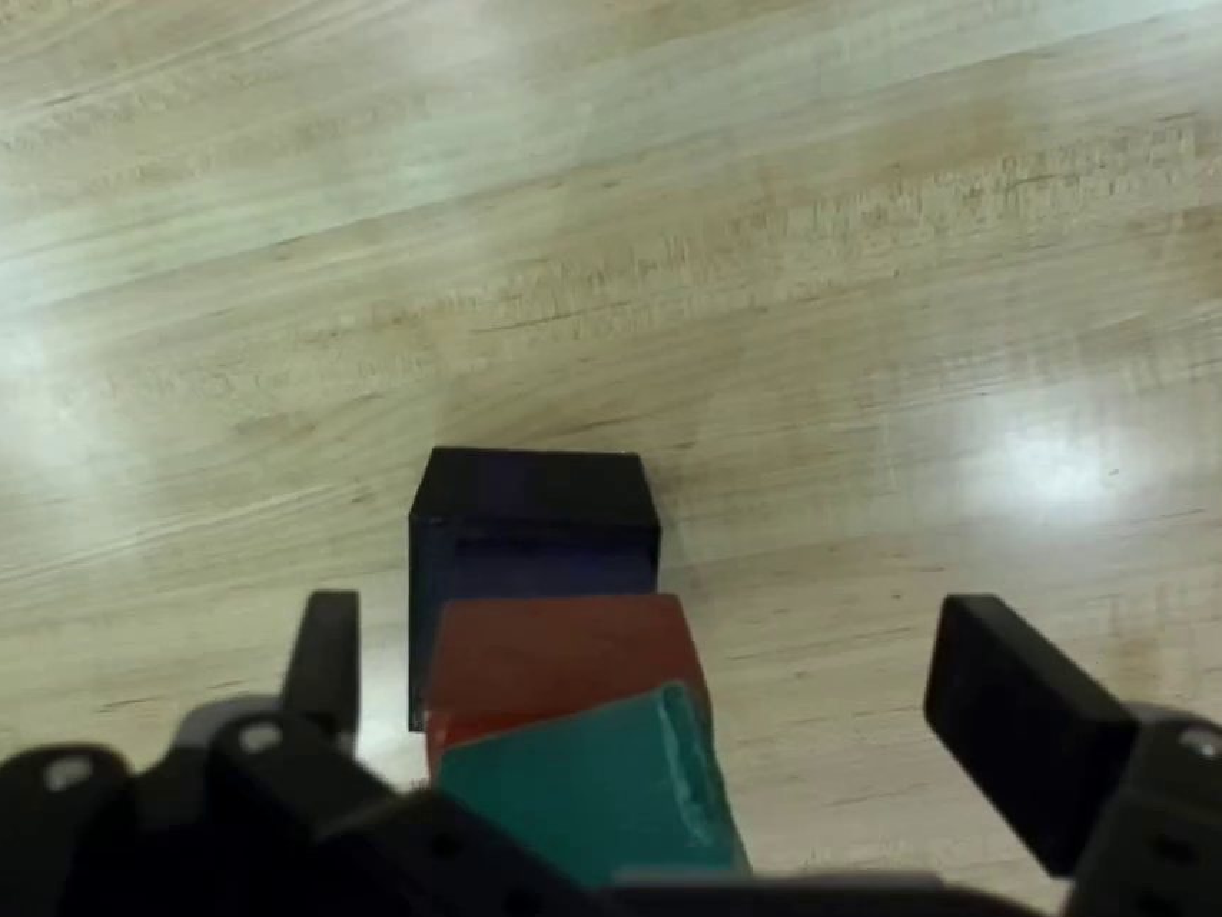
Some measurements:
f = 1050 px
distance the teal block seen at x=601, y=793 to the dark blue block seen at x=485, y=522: 130 mm
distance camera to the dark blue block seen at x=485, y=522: 274 mm
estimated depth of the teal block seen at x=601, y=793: 151 mm
